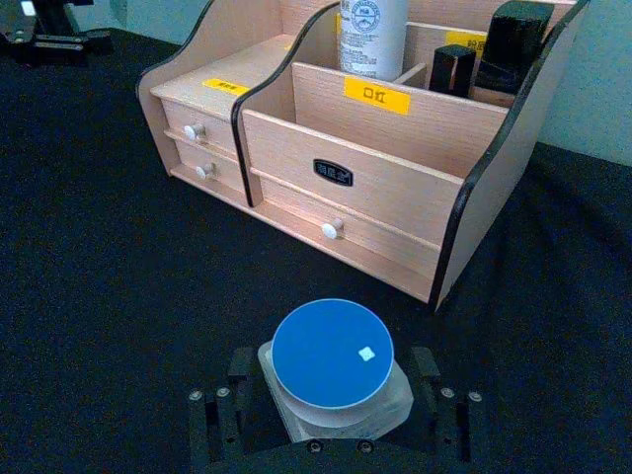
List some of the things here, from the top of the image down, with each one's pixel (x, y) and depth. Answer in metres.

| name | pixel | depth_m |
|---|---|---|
| white bottle | [373, 32] | 0.246 |
| wooden desk organizer | [400, 182] | 0.218 |

